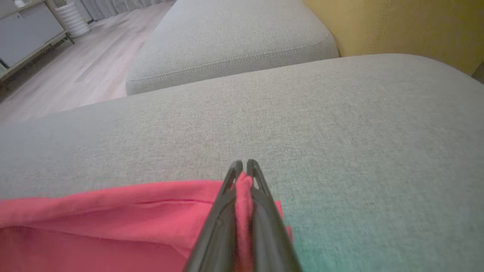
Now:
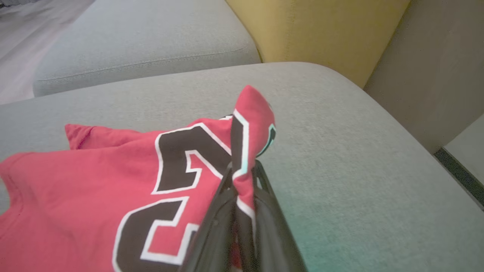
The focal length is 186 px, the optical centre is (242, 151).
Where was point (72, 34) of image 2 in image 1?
[156, 39]
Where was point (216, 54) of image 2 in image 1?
[294, 49]
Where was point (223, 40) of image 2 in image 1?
[301, 34]
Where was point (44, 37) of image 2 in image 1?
[124, 44]
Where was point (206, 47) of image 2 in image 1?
[284, 43]
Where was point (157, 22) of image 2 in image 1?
[232, 22]
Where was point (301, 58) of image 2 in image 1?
[395, 50]
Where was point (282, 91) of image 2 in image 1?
[391, 87]
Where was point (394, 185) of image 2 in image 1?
out of view
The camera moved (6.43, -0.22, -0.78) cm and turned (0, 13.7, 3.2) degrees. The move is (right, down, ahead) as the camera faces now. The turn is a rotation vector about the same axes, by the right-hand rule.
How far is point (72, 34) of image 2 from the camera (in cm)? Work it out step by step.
Match in image 1: (156, 39)
Lens distortion: too large to triangulate
Depth by eye: about 47.4 cm
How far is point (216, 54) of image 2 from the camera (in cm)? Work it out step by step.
Match in image 1: (294, 49)
Lens distortion: small
Corrected for the turn = (294, 49) rotated by (0, -13.7, -3.2) degrees = (243, 51)
Parallax in x = 243 - 216 = 27 px
Pixels from centre = 243 - 242 = 1 px
Depth = (focal length * move right - pixels from centre * move ahead) / parallax = (186 * 6.43 - 1 * (-0.78)) / 27 = (1195.98 - (-0.78)) / 27 = 1196.76 / 27 = 44.3 cm
